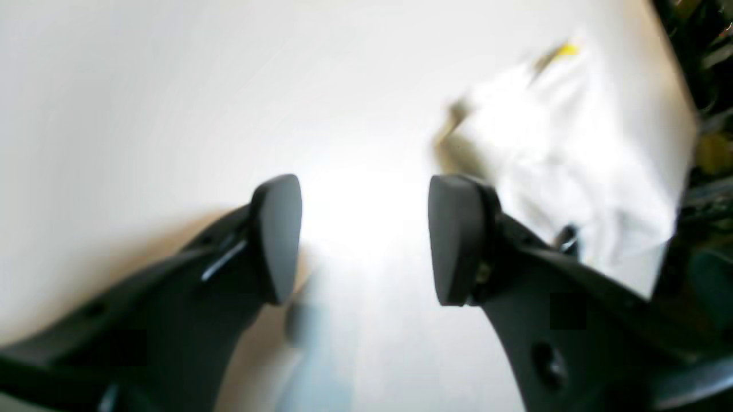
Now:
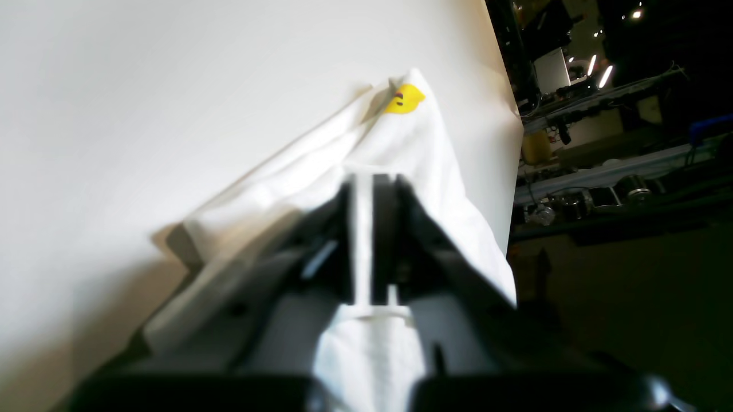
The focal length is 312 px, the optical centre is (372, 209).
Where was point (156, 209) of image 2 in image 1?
[440, 97]
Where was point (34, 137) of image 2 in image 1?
[407, 61]
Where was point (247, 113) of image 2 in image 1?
[467, 62]
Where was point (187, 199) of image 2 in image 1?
[449, 96]
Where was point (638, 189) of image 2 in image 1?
out of view
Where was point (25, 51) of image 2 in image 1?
[401, 30]
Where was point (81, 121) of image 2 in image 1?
[417, 57]
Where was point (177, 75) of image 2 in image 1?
[441, 41]
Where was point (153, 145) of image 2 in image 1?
[436, 70]
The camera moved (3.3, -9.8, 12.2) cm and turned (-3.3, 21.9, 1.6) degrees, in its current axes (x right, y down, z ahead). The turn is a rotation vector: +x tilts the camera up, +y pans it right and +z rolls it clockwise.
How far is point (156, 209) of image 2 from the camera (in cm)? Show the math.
In image 1: (440, 97)
Lens distortion: small
Corrected for the turn = (440, 97) rotated by (3.3, -21.9, -1.6) degrees = (316, 77)
Disparity in x = 316 − 156 = 160 px
Pixels from centre = 316 − 372 = -56 px
Depth = (focal length × move right − pixels from centre × move ahead) / disparity = (312 × 3.3 − (-56) × 12.2) / 160 = (1029.6 − (-683.2)) / 160 = 1712.8 / 160 = 10.7 cm
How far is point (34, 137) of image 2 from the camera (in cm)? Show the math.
In image 1: (407, 61)
Lens distortion: too large to triangulate
Estimated depth ≈ 8.5 cm
